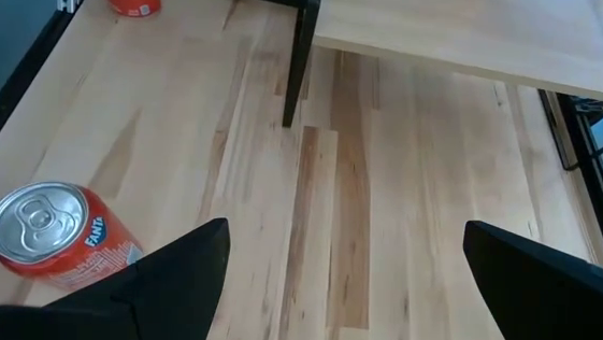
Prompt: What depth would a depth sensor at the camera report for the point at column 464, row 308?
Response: 36.1 cm

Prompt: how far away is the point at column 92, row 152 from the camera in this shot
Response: 38.6 cm

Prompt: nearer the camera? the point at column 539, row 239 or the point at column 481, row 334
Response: the point at column 481, row 334

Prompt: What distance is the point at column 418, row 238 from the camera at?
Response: 39.2 cm

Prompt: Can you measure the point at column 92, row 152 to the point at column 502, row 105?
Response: 55.3 cm

